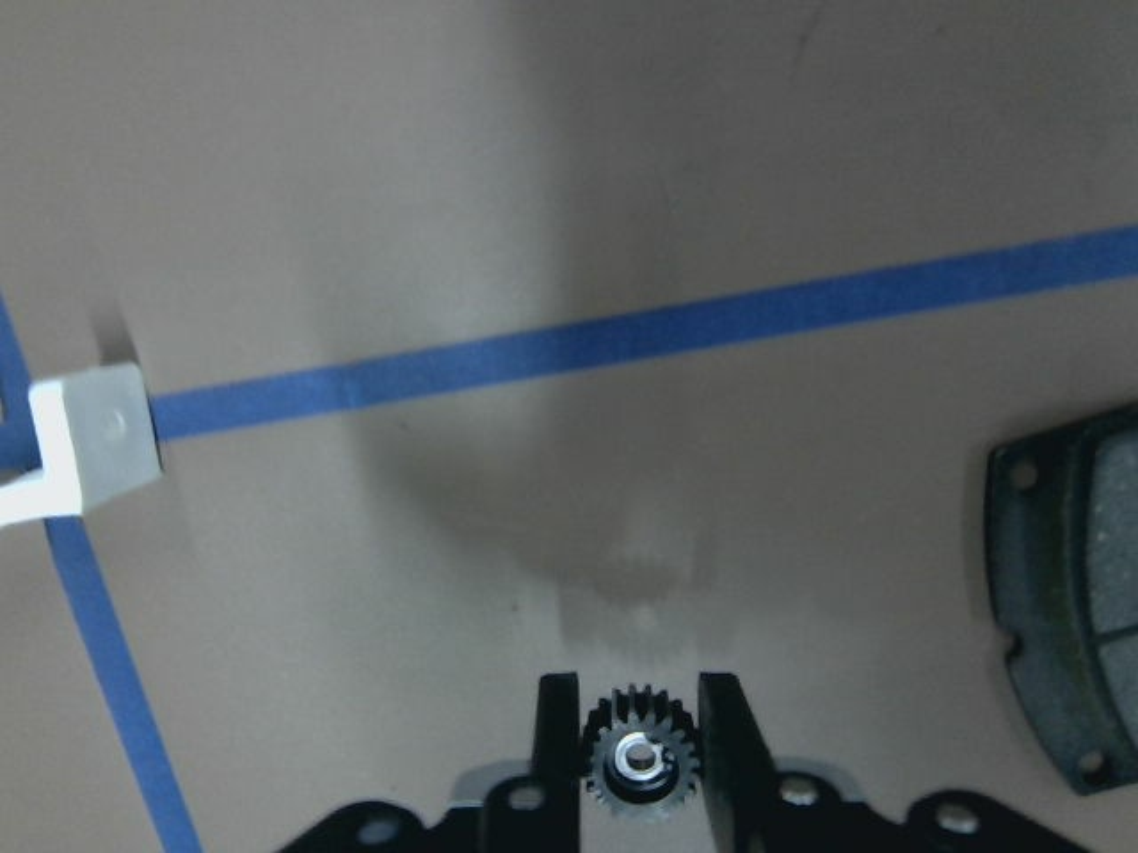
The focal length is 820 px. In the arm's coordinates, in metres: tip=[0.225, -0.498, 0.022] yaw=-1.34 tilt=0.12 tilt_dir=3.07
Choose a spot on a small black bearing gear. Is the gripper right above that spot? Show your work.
Small black bearing gear: pixel (642, 756)
Spot straight below the gripper: (637, 725)
Gap right in the image ≈ 0.001 m
Gap up in the image ≈ -0.002 m
Image right, in the arm's axes = (cos(yaw), sin(yaw)) = (cos(-1.34), sin(-1.34)) = (0.229, -0.973)
Image up, in the arm's axes = (-sin(yaw), cos(yaw)) = (0.973, 0.229)
Move = gap right × image right + gap up × image up = 0.001 × (0.229, -0.973) + (-0.002) × (0.973, 0.229) = (-0.002, -0.001) m
Target = tip + move = (0.225, -0.498) + (-0.002, -0.001) = (0.223, -0.499) m
Distance to move = √((-0.002)² + (-0.001)²) = 0.002 m
Lined up (within 0.02 m)? 0.002 < 0.02, so yes
